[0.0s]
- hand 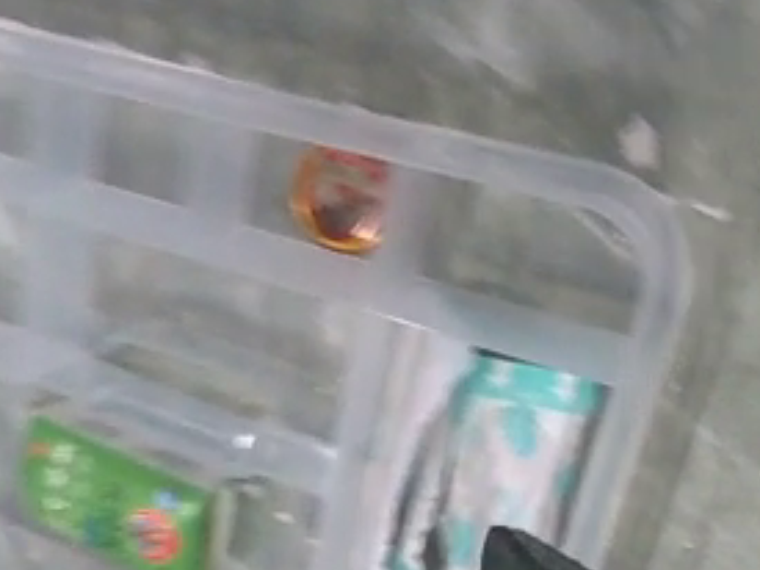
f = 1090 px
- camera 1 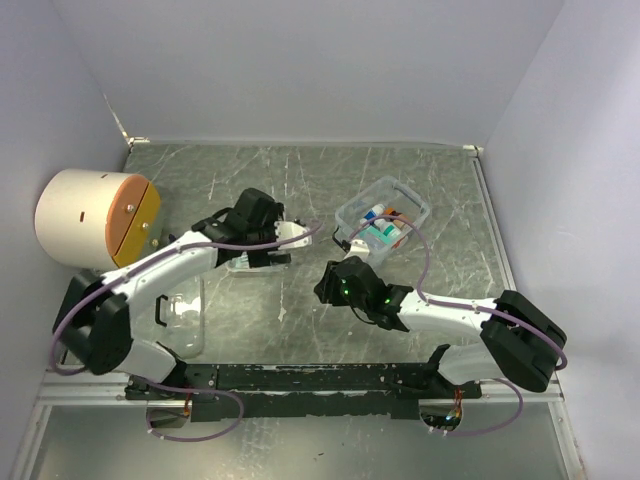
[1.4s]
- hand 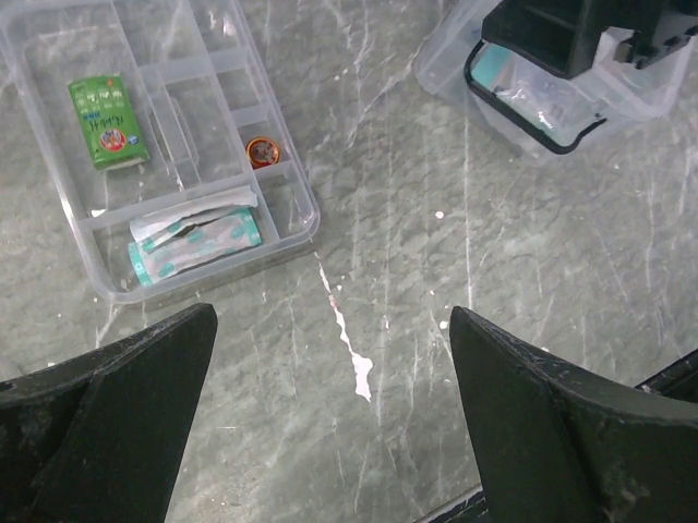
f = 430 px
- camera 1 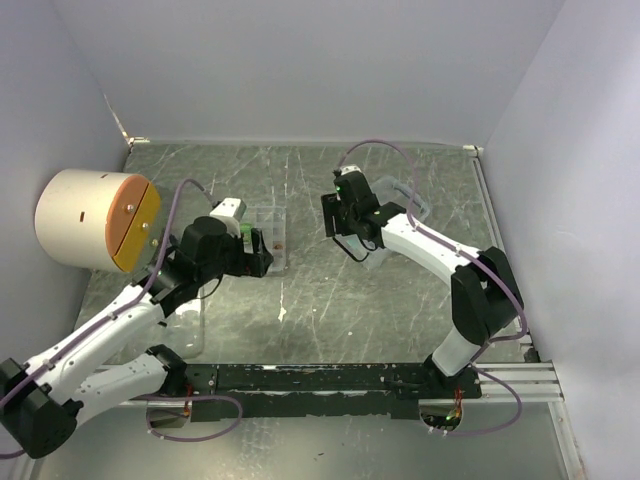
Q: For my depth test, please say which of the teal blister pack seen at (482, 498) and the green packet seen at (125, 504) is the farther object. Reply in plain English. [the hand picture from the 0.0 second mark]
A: Of the two, the teal blister pack seen at (482, 498) and the green packet seen at (125, 504), the farther is the green packet.
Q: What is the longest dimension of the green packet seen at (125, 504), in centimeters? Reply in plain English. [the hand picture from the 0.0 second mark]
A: The span of the green packet seen at (125, 504) along its longest direction is 5.8cm.
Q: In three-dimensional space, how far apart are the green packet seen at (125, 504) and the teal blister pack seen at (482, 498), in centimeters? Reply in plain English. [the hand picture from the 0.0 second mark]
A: In the real scene, the green packet seen at (125, 504) and the teal blister pack seen at (482, 498) are separated by 9.2cm, point to point.
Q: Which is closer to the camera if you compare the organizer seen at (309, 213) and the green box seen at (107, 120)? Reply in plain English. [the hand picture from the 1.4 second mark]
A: Between the organizer seen at (309, 213) and the green box seen at (107, 120), the one closer to the camera is the green box.
